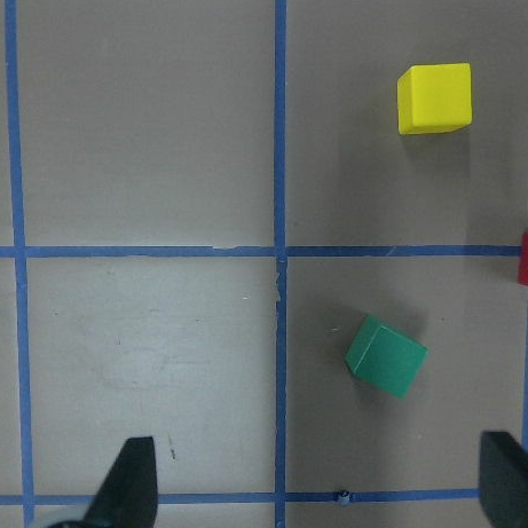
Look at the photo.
Input: How much jaw opening does the green block at (x=385, y=356) require in cm?
Output: Somewhere near 6.0 centimetres.
